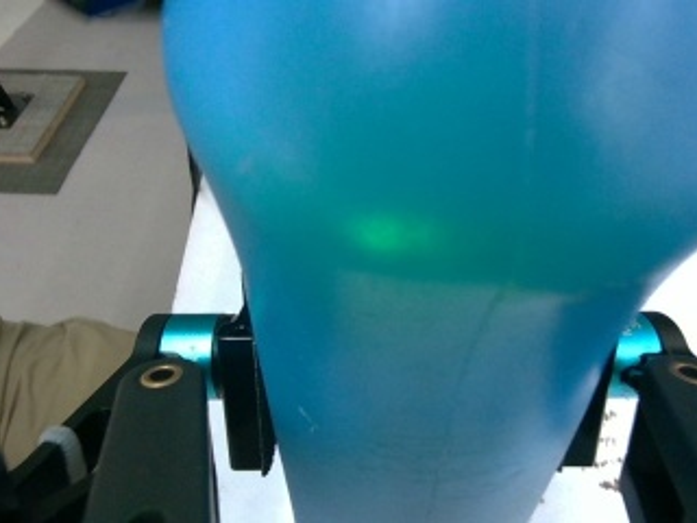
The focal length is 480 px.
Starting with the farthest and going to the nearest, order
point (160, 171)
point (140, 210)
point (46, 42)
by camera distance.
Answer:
1. point (46, 42)
2. point (160, 171)
3. point (140, 210)

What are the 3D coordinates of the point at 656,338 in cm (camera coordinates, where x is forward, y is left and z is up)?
(8.2, -5.3, -1.3)

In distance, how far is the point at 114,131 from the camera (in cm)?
139.6

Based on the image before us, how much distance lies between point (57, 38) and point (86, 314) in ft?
4.262

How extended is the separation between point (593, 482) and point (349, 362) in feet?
0.775

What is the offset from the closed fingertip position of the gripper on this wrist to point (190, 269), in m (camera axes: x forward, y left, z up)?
(0.198, 0.112, 0.001)

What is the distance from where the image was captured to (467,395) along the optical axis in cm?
5.7

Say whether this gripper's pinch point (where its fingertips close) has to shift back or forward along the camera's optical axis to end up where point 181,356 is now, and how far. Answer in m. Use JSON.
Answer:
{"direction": "back", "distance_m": 0.031}

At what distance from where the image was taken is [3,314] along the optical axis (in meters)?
1.005

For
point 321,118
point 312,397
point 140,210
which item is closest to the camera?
point 321,118

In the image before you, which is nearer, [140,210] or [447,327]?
[447,327]

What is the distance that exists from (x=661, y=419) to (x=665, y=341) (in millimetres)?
23

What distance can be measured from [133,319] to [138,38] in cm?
125.6

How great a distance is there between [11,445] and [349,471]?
383 millimetres

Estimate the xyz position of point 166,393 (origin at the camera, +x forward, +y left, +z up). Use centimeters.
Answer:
(6.4, 2.5, -1.8)

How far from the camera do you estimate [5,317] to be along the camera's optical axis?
100.0 cm

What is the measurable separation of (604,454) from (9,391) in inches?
16.04

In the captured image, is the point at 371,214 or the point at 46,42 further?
the point at 46,42

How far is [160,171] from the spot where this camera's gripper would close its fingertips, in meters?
1.318

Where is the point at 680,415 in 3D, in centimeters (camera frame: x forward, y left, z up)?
(6.1, -4.3, -2.0)

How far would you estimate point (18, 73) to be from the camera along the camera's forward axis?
153.8 cm

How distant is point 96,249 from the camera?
111.7 cm

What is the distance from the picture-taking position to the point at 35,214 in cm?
118.3

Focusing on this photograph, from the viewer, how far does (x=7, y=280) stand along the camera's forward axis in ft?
3.475

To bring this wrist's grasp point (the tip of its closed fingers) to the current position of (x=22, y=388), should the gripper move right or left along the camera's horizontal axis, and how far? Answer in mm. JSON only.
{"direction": "left", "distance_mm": 259}

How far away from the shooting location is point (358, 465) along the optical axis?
0.071 m

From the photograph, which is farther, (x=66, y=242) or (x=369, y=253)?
(x=66, y=242)
